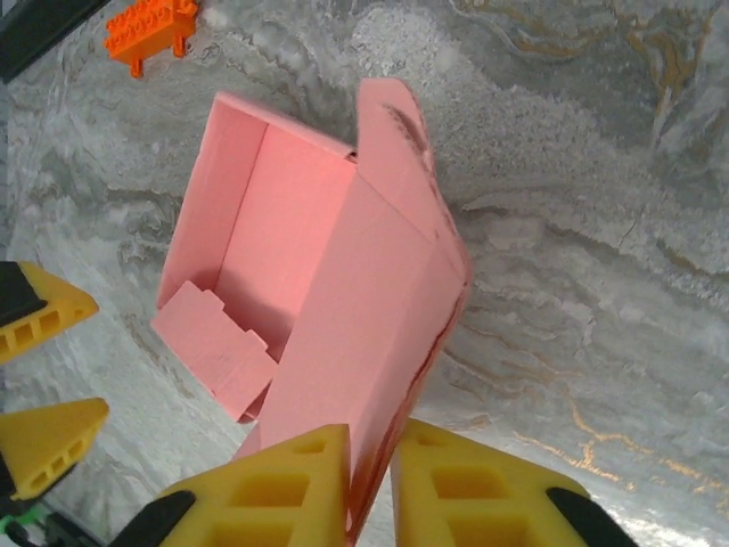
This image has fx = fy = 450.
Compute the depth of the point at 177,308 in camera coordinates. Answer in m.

Around 0.29 metres.

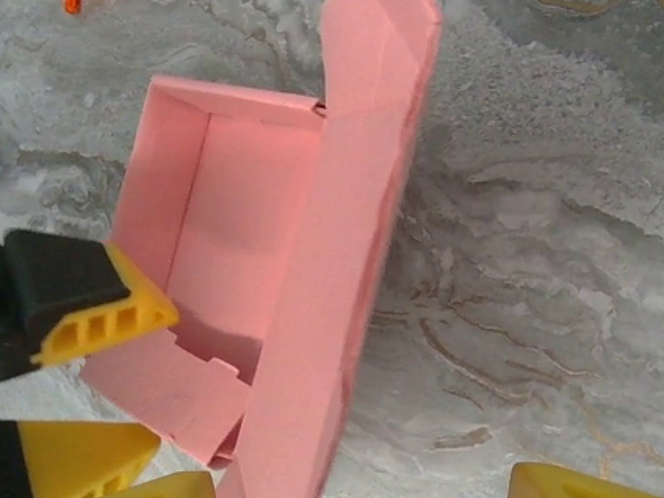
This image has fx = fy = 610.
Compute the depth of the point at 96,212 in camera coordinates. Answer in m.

Around 0.39 metres.

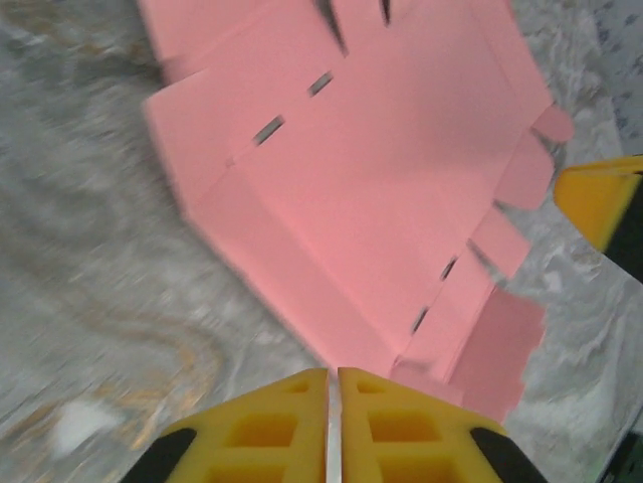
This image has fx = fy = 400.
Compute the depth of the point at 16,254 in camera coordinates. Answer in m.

Around 0.14 metres.

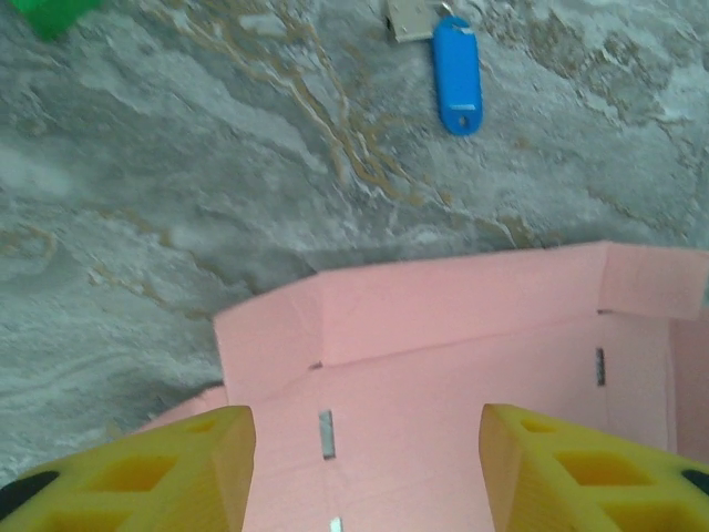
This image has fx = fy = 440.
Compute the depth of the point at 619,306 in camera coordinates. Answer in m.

Around 0.23 metres.

